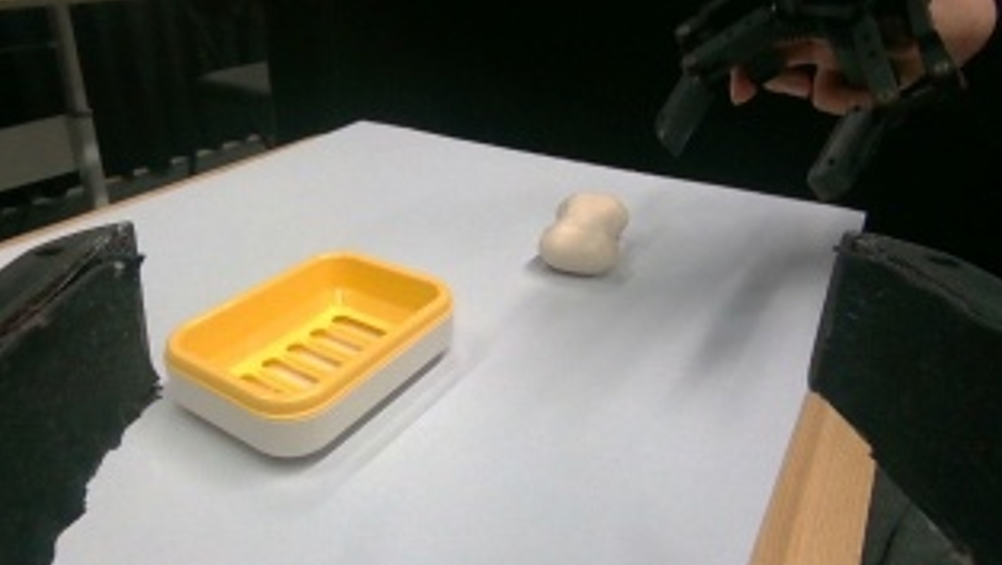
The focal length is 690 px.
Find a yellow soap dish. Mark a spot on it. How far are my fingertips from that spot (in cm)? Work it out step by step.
Where the fingertips would meet: at (477, 269), depth: about 11.2 cm
Yellow soap dish: at (311, 343), depth: about 36.7 cm
Ahead = object depth - fingertip depth = 36.7 - 11.2 = 25.5 cm
Right of the fingertips: about -6.4 cm
Down from the fingertips: about 5.4 cm
Distance = sqrt(ahead^2 + right^2 + down^2) = sqrt(25.5^2 + (-6.4)^2 + 5.4^2) = 26.8 cm
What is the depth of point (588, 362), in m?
0.36
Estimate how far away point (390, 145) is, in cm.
74.2
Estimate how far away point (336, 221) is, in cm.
54.7
